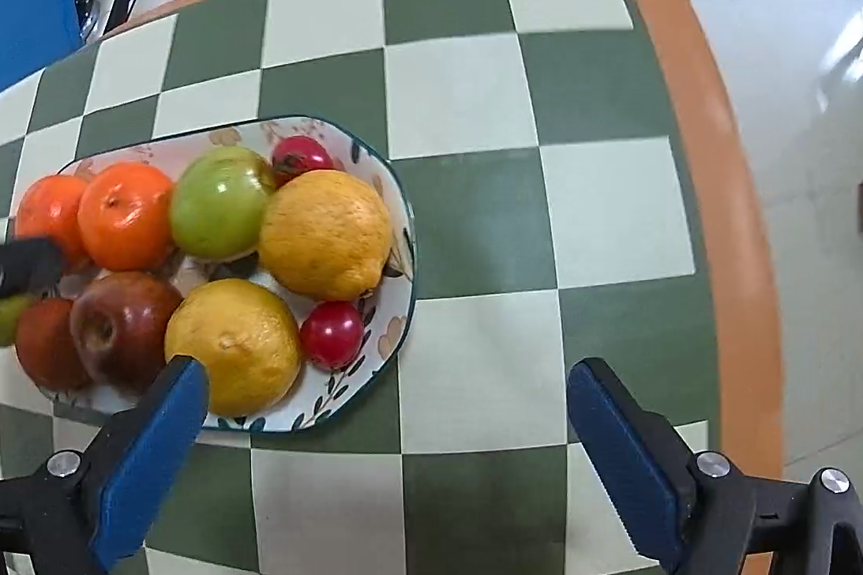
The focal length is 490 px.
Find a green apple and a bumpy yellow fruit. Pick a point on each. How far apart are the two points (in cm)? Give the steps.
Green apple: at (220, 195), depth ~ 21.2 cm
Bumpy yellow fruit: at (325, 238), depth ~ 19.0 cm
Gap across the image ~ 5.4 cm
Depth gap = 21.2 - 19.0 = 2.2 cm
Total distance = sqrt(gap across the image**2 + depth gap**2) = sqrt(5.4**2 + 2.2**2) = 5.8 cm
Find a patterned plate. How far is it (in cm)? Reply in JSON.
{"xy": [317, 395], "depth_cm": 21.5}
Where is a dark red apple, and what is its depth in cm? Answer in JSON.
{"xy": [119, 317], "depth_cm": 19.8}
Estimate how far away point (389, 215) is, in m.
0.21
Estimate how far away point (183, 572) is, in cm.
21.9
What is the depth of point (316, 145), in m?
0.23
